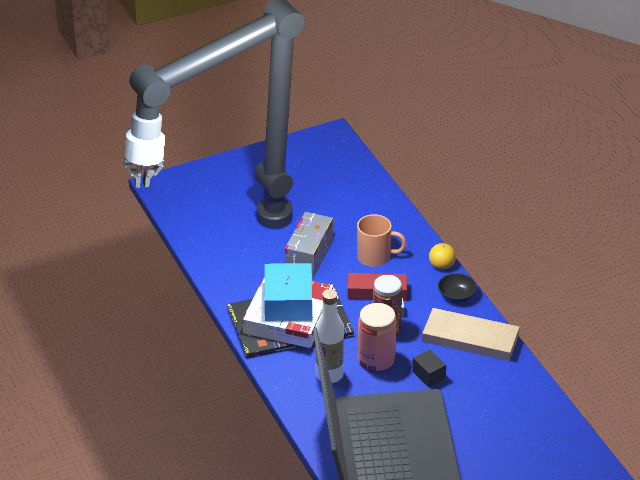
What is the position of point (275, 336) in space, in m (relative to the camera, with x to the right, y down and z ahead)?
(-0.097, 0.210, 4.051)

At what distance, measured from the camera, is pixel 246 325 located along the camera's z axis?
13.309 feet

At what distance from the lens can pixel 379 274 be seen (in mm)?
4192

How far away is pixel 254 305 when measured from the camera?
13.389ft

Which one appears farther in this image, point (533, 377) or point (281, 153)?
point (281, 153)

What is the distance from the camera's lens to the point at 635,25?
248.47 inches

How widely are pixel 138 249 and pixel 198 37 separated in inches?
44.07

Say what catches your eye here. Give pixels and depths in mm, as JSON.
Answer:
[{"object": "box", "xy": [470, 334], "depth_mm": 4058}]

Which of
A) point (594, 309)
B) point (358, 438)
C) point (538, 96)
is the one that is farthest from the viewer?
point (538, 96)

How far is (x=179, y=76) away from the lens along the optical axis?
3.993 m

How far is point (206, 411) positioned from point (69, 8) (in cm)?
176.6

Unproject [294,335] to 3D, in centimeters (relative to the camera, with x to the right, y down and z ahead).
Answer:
(-5.5, 20.7, 403.0)

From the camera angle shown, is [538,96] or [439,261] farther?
[538,96]

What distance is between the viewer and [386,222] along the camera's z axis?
13.976ft

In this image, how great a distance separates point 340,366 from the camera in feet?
13.008

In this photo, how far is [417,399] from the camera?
12.887 ft

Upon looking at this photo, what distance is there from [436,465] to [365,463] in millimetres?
145

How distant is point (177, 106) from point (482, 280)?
50.08 inches
